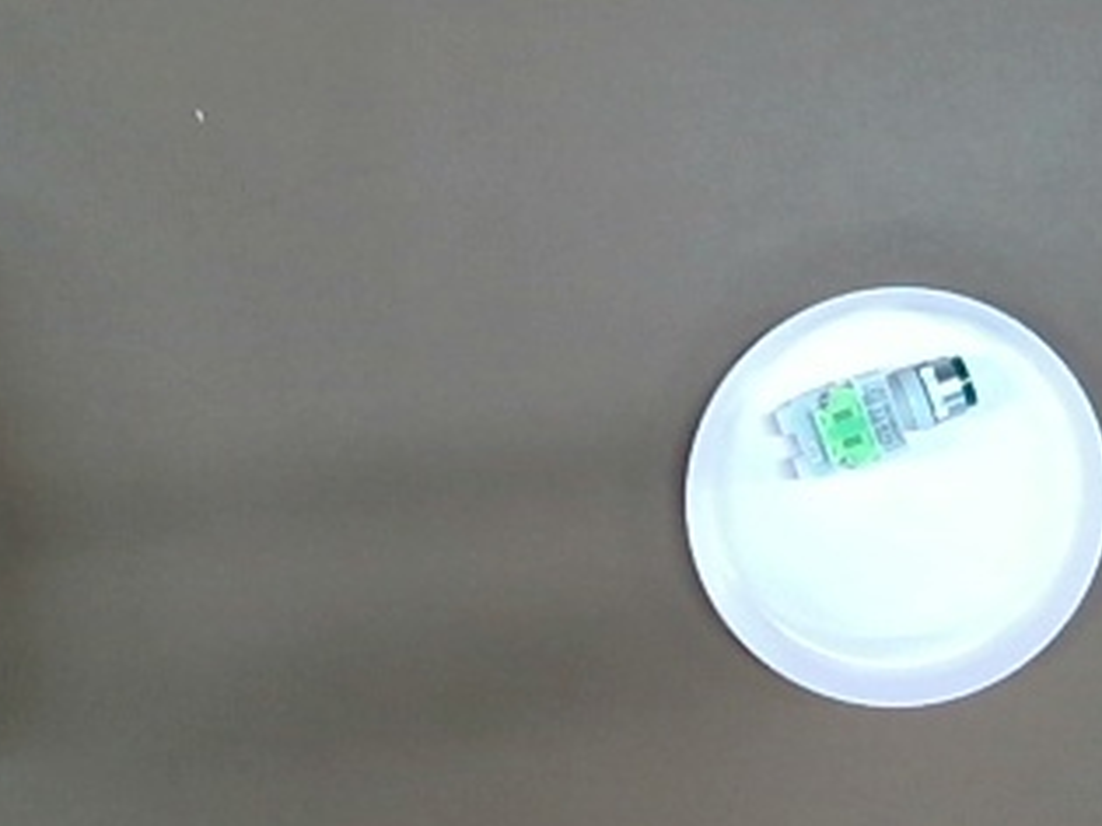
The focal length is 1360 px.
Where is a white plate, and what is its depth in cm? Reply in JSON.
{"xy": [904, 582], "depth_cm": 61.0}
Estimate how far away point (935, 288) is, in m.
0.595
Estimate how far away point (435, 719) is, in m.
0.618
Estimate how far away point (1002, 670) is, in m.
0.600
